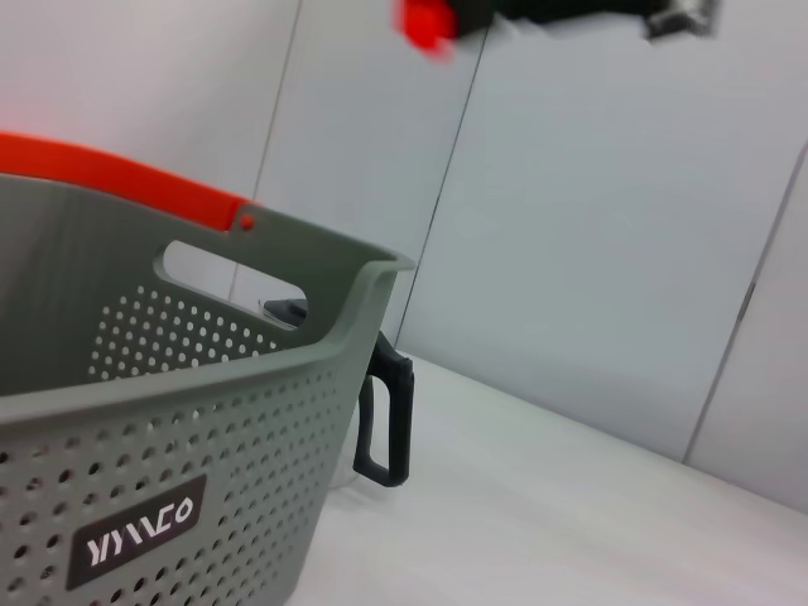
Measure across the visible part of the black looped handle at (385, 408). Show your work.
Actual size ~ 9.9 cm
Edge pixels: (380, 483), (390, 345)
Size in pixels = sqrt((390 - 380)**2 + (483 - 345)**2) = 138 px
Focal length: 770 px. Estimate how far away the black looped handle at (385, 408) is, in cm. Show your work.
Depth = focal length * actual size / size in pixels = 770 * 9.9 / 138 = 55.2 cm
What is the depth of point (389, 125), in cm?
82.2
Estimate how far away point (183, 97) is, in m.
0.558
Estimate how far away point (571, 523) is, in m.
0.612
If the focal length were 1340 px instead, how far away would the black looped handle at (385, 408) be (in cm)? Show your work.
Depth = focal length * actual size / size in pixels = 1340 * 9.9 / 138 = 96.1 cm
